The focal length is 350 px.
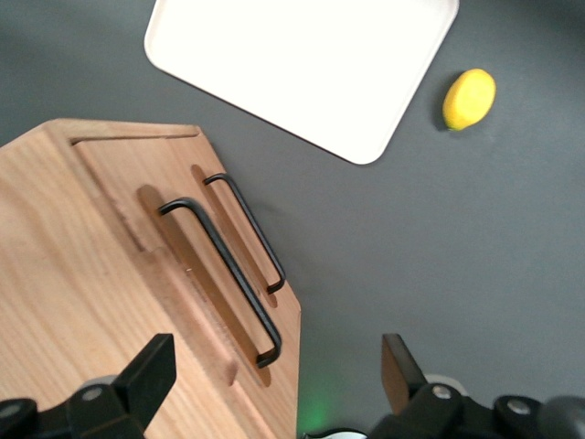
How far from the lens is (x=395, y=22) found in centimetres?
48.4

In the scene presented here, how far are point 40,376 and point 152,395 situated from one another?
0.688 feet

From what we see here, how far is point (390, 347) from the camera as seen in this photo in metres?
0.125

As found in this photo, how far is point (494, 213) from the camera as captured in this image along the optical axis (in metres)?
0.551

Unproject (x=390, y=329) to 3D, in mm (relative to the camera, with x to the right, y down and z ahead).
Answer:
(164, 192, 613)

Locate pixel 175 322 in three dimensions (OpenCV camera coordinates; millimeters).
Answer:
(-86, 72, 247)

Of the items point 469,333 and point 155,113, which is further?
point 469,333

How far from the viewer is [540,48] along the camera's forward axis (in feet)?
1.596

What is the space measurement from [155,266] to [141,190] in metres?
0.062

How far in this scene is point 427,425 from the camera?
0.078 metres

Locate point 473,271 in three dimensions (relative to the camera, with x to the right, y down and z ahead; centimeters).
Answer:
(29.2, 8.5, 57.8)

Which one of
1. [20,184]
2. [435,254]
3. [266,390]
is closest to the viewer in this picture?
[20,184]

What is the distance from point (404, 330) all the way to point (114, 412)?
0.594m

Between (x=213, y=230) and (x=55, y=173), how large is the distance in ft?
0.378

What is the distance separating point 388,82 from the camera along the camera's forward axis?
50.5 centimetres

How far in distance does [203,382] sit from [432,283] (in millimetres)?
445

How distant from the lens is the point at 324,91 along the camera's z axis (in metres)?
0.512

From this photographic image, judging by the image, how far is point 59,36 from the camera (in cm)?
51.0

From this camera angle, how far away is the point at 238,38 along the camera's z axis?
49.9cm

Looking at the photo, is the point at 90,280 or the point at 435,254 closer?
the point at 90,280

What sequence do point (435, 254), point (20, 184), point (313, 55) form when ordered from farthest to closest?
point (435, 254)
point (313, 55)
point (20, 184)

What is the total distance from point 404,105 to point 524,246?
301 mm
